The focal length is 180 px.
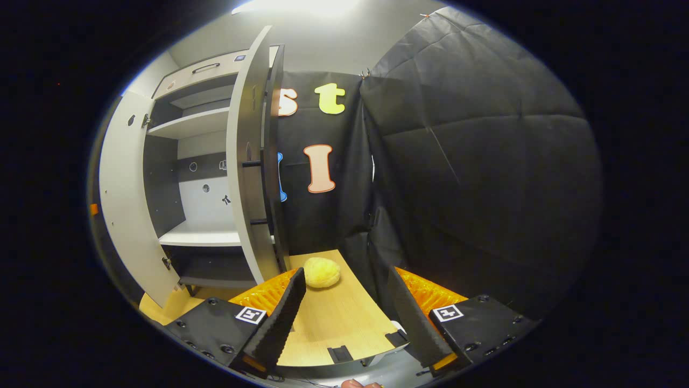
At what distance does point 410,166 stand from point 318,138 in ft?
1.869

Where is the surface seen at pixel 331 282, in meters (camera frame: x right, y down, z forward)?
(-0.060, 0.414, 0.665)

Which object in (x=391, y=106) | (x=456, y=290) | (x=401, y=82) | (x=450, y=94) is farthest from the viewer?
(x=391, y=106)

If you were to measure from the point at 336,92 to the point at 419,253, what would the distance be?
1.157 m

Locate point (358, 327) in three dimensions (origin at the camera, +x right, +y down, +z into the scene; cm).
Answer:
(4.2, 49.2, 42.3)

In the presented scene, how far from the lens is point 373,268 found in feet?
3.520

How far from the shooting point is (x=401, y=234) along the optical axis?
870 mm

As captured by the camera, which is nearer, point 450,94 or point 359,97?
point 450,94

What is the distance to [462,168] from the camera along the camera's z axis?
0.388 m

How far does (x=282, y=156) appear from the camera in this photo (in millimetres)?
861

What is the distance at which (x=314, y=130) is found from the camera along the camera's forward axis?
2.999 feet

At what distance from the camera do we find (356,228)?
109.7 centimetres

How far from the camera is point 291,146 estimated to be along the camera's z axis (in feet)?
2.871

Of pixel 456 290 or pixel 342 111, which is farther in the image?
pixel 342 111

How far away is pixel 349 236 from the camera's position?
1108 millimetres

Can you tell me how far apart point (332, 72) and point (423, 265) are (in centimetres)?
142.2

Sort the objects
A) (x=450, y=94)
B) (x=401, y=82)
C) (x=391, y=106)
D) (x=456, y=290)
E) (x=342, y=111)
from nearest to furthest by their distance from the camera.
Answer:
(x=450, y=94) < (x=456, y=290) < (x=401, y=82) < (x=391, y=106) < (x=342, y=111)

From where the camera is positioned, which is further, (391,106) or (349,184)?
(349,184)

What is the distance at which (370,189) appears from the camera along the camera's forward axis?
3.498ft

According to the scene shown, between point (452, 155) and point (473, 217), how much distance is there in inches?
8.11

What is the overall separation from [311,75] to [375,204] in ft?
3.555

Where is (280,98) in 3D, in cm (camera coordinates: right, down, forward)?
(-38.0, -66.1, 80.0)

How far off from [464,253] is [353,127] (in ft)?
3.186
